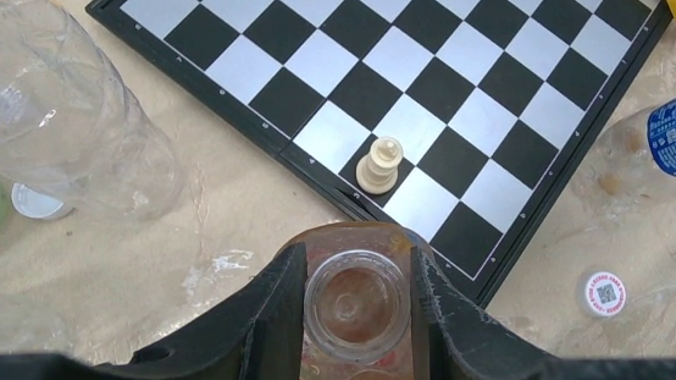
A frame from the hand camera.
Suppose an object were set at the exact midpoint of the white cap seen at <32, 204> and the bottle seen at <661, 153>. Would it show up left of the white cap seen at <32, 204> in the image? no
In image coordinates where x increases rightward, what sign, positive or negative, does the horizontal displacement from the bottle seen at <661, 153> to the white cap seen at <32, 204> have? negative
